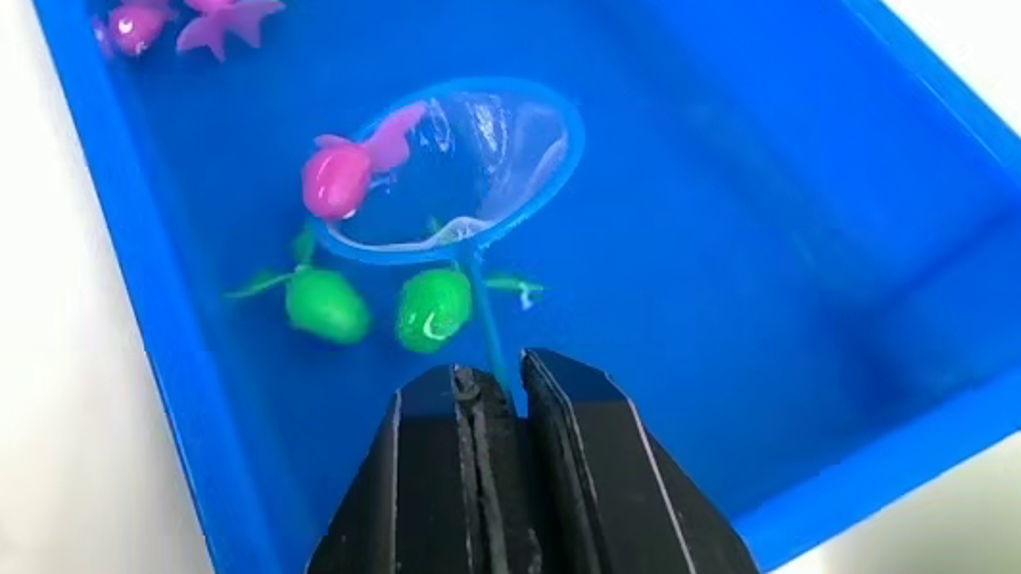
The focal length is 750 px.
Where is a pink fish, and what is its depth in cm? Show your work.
Location: (338, 171)
Opposite edges: (305, 205), (403, 108)
Size in pixels = sqrt((403 - 305)^2 + (205 - 108)^2) = 138 px
True size ≈ 3.9 cm
Distance = focal length * true size / size in pixels = 750 * 3.9 / 138 = 21.2 cm
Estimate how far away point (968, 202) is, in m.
0.18
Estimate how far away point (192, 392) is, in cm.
14.5
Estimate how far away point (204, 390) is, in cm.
14.4
